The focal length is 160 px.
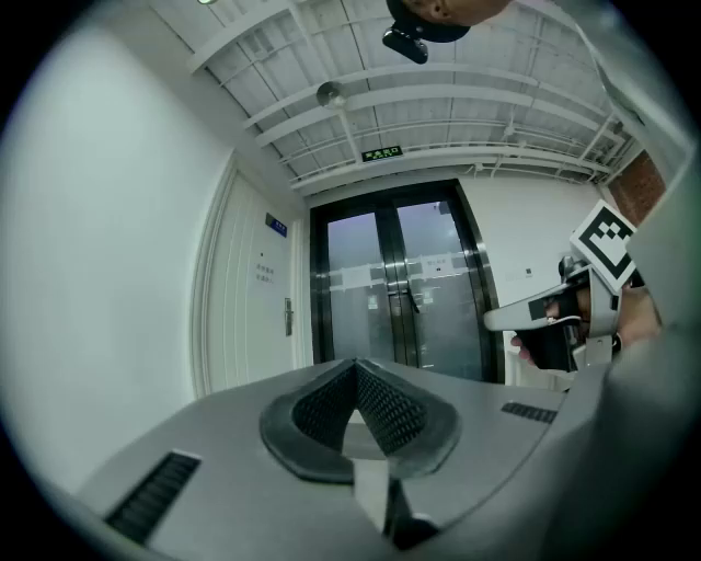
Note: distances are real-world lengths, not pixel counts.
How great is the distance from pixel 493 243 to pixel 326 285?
5.987 ft

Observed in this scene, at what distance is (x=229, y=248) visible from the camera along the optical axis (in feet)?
2.938

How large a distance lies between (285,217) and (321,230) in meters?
0.572

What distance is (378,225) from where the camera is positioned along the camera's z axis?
1815 millimetres

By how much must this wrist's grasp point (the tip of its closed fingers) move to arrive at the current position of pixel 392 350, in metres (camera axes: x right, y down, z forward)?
(0.399, 0.655, 1.408)

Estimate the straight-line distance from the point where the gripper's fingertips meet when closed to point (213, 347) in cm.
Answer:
100.2

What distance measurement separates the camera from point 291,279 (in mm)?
1507

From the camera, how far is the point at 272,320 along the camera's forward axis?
119.2 centimetres

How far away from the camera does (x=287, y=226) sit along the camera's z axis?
1.538 metres

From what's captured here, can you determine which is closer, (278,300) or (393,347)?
(278,300)

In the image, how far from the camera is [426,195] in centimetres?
175.0

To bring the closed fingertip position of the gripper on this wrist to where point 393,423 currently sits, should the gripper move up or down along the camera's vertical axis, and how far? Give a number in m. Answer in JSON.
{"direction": "down", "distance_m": 0.019}

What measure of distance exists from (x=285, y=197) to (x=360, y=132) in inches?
38.25

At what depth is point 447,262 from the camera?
60.75 inches

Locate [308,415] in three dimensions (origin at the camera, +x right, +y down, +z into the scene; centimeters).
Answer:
(-2.0, 6.4, 6.2)

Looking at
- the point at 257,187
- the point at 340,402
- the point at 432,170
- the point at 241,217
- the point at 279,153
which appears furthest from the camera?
the point at 432,170

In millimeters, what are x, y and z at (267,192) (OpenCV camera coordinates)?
(-716, -738, 1241)

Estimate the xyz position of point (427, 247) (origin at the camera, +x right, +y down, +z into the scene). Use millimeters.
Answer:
(802, -324, 1626)

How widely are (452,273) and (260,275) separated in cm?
173.7

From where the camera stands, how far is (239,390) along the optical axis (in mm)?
62

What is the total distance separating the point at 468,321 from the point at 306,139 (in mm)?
2354

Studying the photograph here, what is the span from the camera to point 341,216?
2005 millimetres

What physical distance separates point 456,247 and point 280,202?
181.4 cm

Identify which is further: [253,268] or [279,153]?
[279,153]

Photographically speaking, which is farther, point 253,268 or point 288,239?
point 288,239

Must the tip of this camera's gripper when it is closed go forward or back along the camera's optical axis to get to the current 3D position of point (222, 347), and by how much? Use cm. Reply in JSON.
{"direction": "forward", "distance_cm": 64.3}

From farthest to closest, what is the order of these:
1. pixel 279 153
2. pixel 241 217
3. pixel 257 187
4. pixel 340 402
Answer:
1. pixel 279 153
2. pixel 257 187
3. pixel 241 217
4. pixel 340 402
